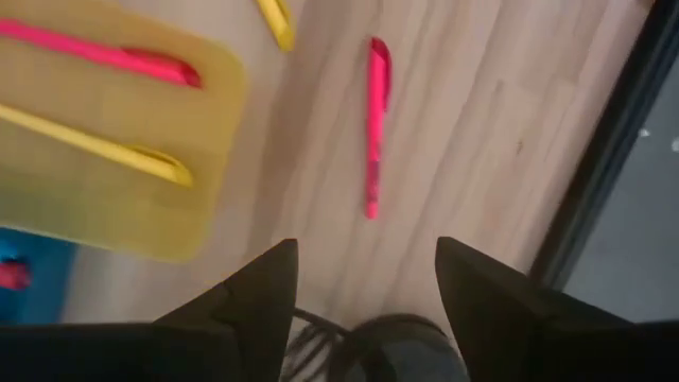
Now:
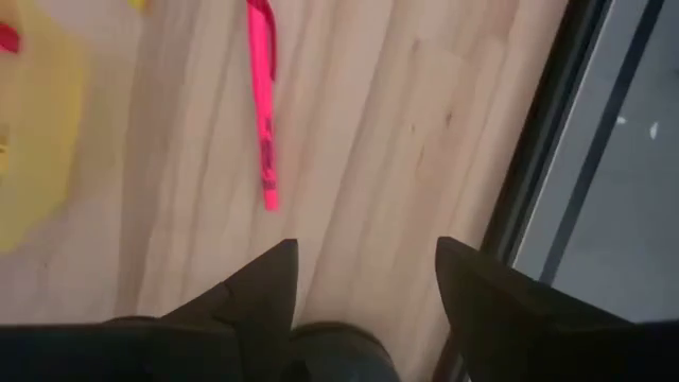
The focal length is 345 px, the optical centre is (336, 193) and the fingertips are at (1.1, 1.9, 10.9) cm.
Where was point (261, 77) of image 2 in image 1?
[376, 107]
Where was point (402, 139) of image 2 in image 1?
[478, 167]
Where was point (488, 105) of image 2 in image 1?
[553, 139]
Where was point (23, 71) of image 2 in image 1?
[203, 103]
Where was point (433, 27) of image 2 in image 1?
[515, 71]
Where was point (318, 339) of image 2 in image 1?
[397, 328]
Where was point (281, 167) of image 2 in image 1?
[381, 185]
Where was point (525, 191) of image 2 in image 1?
[583, 208]
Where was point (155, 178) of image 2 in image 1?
[281, 192]
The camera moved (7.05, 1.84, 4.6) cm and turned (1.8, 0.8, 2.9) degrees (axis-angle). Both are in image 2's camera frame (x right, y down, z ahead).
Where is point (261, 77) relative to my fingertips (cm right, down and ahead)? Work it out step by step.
Same point in image 1: (376, 107)
Lens distortion: small
Without the rotation = (376, 107) rotated by (-1.8, -0.8, -2.9) degrees = (367, 117)
Shift in x = 367 - 261 = 106 px
Pixels from centre = 367 - 336 = 31 px
Depth = (focal length × move right - pixels from centre × move ahead) / shift = (345 × 7.05 - 31 × 4.6) / 106 = (2432.25 - 142.6) / 106 = 2289.65 / 106 = 21.6 cm
Right of the camera = (x - centre x) × depth / focal length = (261 - 336) × 21.6 / 345 = -4.7 cm
Down from the camera = (y - centre y) × depth / focal length = (77 - 193) × 21.6 / 345 = -7.3 cm
Offset = (right, down, depth) - fingertips = (-4.7, -7.3, 21.6) - (1.1, 1.9, 10.9) = (-5.8, -9.2, 10.7) cm
Between the fingers? no
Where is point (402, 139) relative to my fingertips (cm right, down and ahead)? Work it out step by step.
Same point in image 1: (478, 167)
Lens distortion: small
Without the rotation = (478, 167) rotated by (-1.8, -0.8, -2.9) degrees = (471, 171)
Shift in x = 471 - 402 = 69 px
Pixels from centre = 471 - 336 = 135 px
Depth = (focal length × move right - pixels from centre × move ahead) / shift = (345 × 7.05 - 135 × 4.6) / 69 = (2432.25 - 621) / 69 = 1811.25 / 69 = 26.2 cm
Right of the camera = (x - centre x) × depth / focal length = (402 - 336) × 26.2 / 345 = 5.0 cm
Down from the camera = (y - centre y) × depth / focal length = (139 - 193) × 26.2 / 345 = -4.1 cm
Offset = (right, down, depth) - fingertips = (5.0, -4.1, 26.2) - (1.1, 1.9, 10.9) = (3.9, -6.0, 15.3) cm
Between the fingers? no
